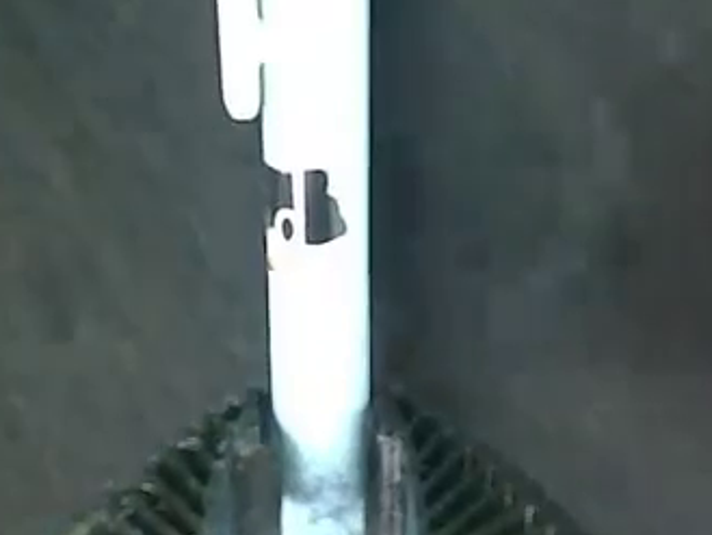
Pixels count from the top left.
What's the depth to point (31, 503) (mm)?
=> 150
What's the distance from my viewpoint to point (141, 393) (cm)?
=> 13.8
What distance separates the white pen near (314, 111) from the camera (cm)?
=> 10.2
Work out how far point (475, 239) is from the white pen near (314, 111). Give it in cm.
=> 3.1
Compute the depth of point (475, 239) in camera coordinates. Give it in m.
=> 0.122
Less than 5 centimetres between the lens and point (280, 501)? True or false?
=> False
